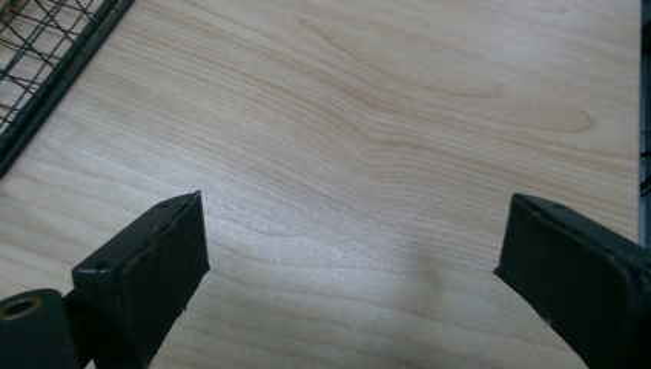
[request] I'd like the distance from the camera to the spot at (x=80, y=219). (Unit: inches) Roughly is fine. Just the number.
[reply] 5
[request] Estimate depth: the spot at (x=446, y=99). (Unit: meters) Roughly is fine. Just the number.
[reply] 0.15
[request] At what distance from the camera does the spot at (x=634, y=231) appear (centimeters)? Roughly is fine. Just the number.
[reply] 13
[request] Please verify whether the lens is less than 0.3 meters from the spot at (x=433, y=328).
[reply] yes
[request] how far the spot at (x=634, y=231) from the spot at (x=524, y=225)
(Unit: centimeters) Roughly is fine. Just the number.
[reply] 9
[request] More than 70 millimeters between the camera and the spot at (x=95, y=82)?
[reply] yes
